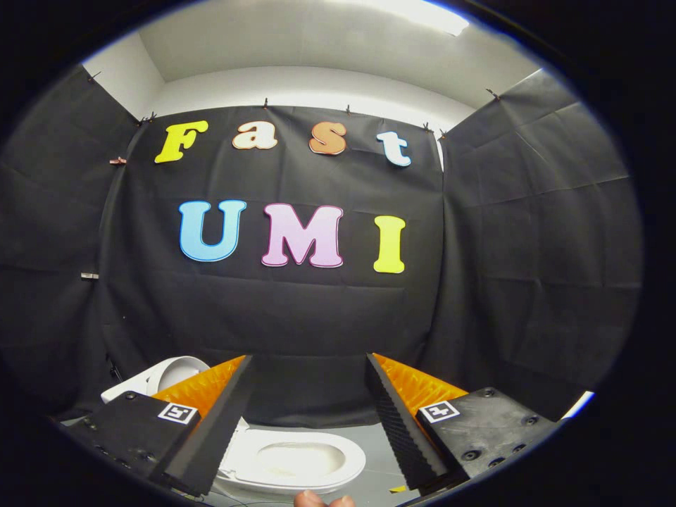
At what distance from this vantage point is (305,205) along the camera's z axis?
101.1 cm

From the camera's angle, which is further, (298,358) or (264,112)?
(264,112)

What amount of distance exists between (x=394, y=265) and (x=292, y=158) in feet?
2.53

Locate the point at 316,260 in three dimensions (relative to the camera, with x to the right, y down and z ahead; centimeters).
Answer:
(-9.0, 3.2, 97.1)

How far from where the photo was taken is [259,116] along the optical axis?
3.487 ft

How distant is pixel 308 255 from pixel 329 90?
4.651ft

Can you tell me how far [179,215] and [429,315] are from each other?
1332mm

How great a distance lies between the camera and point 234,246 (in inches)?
35.72

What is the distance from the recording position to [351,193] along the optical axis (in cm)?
106.9

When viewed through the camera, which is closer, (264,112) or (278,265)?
(278,265)

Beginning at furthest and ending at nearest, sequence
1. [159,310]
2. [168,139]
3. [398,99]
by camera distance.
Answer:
[398,99]
[168,139]
[159,310]

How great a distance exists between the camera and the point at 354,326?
95.8 centimetres

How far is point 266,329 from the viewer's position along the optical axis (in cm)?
87.3

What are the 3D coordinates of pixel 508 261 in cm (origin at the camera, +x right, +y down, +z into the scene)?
(71.5, 2.8, 77.0)

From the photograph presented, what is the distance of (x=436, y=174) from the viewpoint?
1.21 metres

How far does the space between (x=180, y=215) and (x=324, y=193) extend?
692 mm

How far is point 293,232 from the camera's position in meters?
0.97
